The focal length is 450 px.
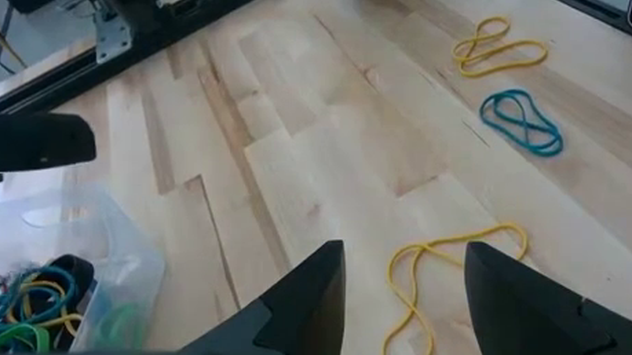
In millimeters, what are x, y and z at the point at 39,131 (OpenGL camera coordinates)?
(-133, 22, -230)

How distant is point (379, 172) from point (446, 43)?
15.7 cm

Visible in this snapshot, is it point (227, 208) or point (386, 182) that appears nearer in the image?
point (386, 182)

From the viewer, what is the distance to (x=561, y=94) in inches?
12.48

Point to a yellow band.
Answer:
(412, 308)

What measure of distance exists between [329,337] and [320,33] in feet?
1.496

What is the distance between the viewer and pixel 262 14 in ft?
1.896

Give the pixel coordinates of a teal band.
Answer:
(522,123)

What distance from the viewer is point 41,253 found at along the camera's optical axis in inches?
16.99

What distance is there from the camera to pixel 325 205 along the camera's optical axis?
339 millimetres

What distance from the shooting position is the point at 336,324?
0.089 m

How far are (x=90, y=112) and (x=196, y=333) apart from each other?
0.378 metres

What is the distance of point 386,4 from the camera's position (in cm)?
48.6

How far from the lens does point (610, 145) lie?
0.902ft

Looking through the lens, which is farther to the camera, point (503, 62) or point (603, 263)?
point (503, 62)

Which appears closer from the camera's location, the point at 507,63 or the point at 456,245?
the point at 456,245

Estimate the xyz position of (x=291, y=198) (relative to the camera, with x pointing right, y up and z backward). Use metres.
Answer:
(-0.018, -0.017, -0.357)

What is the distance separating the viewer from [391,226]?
0.304 m

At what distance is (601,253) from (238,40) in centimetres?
46.0
